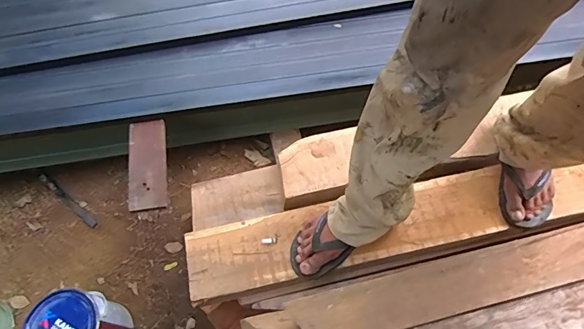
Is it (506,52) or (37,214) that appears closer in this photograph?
(506,52)

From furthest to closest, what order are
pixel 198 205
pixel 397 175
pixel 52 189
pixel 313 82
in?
pixel 52 189
pixel 313 82
pixel 198 205
pixel 397 175

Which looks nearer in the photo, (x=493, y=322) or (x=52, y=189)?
(x=493, y=322)

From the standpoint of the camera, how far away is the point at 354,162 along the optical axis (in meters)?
0.738

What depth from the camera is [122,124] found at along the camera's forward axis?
1038 millimetres

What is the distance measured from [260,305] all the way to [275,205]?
246 mm

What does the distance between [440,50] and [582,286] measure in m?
0.555

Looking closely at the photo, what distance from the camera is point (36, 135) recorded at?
41.18 inches

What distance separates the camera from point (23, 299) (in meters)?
1.104

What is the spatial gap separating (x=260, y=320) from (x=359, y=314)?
0.622 ft

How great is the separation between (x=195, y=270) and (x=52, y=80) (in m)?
0.659

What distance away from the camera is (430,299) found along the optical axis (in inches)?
28.48

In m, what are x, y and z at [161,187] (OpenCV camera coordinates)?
(-0.312, 0.054, 0.976)

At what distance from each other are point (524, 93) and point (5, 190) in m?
1.513

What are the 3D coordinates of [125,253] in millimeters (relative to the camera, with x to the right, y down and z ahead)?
(-469, 250, 1150)

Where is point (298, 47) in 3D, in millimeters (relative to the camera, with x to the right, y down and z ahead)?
(17, -328, 1146)

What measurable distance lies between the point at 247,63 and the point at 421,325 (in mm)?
772

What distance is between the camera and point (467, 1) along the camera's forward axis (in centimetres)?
47.0

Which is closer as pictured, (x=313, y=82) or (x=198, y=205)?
(x=198, y=205)

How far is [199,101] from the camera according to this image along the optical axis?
107.1cm

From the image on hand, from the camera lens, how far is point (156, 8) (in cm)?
118.3

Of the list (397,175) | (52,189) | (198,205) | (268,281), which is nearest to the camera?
(397,175)

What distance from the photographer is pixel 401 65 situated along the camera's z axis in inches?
24.69
